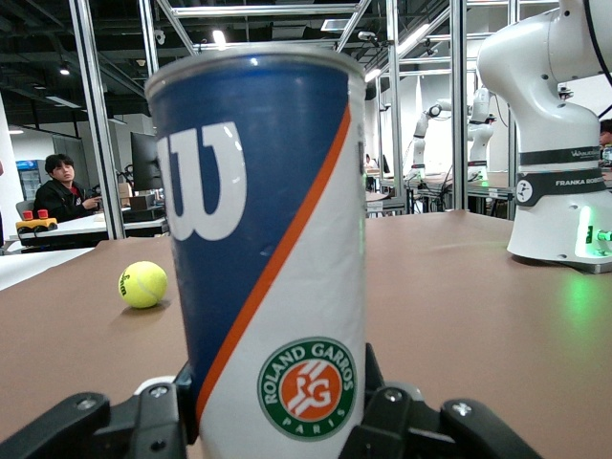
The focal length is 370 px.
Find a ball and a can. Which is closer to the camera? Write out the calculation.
Ball: at (143, 281), depth ≈ 52.9 cm
Can: at (258, 121), depth ≈ 9.5 cm
Depths: 9.5 < 52.9
Closer to the camera: can
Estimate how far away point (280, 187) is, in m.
0.10
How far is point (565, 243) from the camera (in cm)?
57.3
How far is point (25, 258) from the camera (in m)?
1.04
